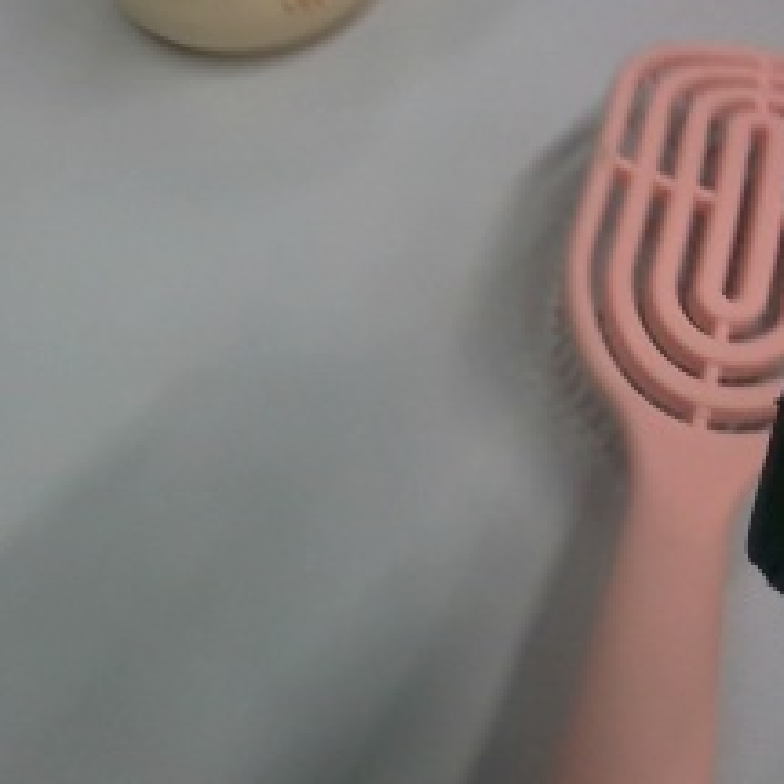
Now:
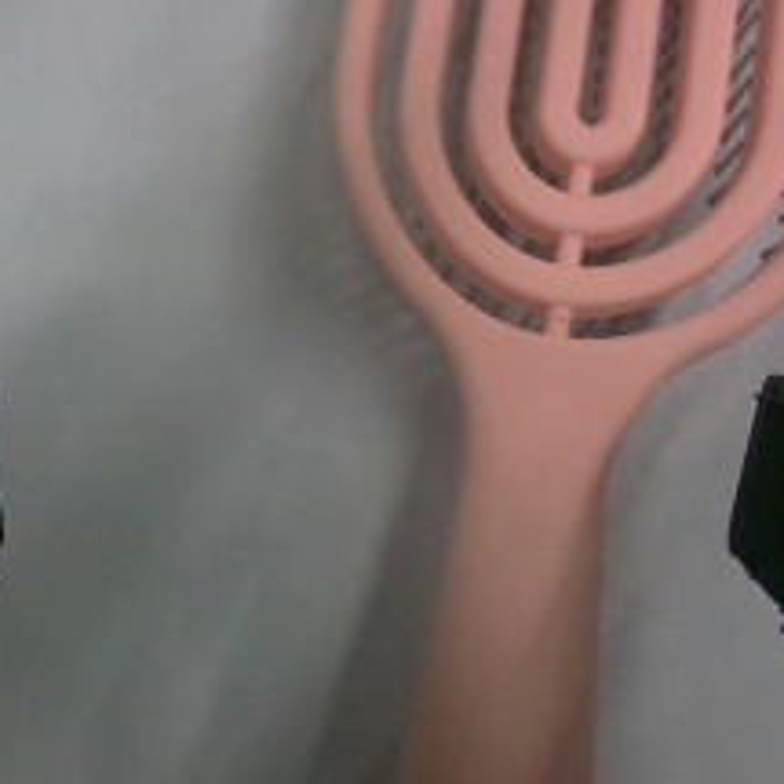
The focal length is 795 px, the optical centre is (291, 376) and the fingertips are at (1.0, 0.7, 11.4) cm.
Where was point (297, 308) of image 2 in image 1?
[496, 401]
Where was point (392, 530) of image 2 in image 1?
[554, 571]
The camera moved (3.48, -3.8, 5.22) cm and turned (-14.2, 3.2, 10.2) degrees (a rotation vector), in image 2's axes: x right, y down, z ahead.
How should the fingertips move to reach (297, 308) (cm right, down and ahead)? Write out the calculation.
In image 1: (496, 401)
Lens distortion: small
With the camera's turn undone = (496, 401) rotated by (14.2, -3.2, -10.2) degrees = (438, 169)
Disparity in x = 438 - 297 = 141 px
Pixels from centre = 438 - 291 = 147 px
Depth = (focal length * move right - pixels from centre * move ahead) / disparity = (795 * 3.48 - 147 * 5.22) / 141 = (2766.6 - 767.34) / 141 = 1999.26 / 141 = 14.2 cm
Right of the camera = (x - centre x) * depth / focal length = (297 - 291) * 14.2 / 795 = 0.1 cm
Down from the camera = (y - centre y) * depth / focal length = (308 - 376) * 14.2 / 795 = -1.2 cm
From the fingertips = (right, down, depth) - fingertips = (0.1, -1.2, 14.2) - (1.0, 0.7, 11.4) = (-0.9, -1.9, 2.8) cm
If I closed now, would that point be between the fingertips? no
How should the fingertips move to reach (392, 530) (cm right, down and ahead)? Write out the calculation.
In image 1: (554, 571)
Lens distortion: small
With the camera's turn undone = (554, 571) rotated by (14.2, -3.2, -10.2) degrees = (512, 326)
Disparity in y = 326 - 530 = -204 px
Pixels from centre = 326 - 376 = -50 px
Depth = (focal length * move down - pixels from centre * move ahead) / disparity = (795 * (-3.8) - (-50) * 5.22) / (-204) = (-3021 - (-261)) / (-204) = -2760 / (-204) = 13.5 cm
Right of the camera = (x - centre x) * depth / focal length = (392 - 291) * 13.5 / 795 = 1.7 cm
Down from the camera = (y - centre y) * depth / focal length = (530 - 376) * 13.5 / 795 = 2.6 cm
From the fingertips = (right, down, depth) - fingertips = (1.7, 2.6, 13.5) - (1.0, 0.7, 11.4) = (0.7, 1.9, 2.1) cm
If I closed now, would that point be between the fingertips? no
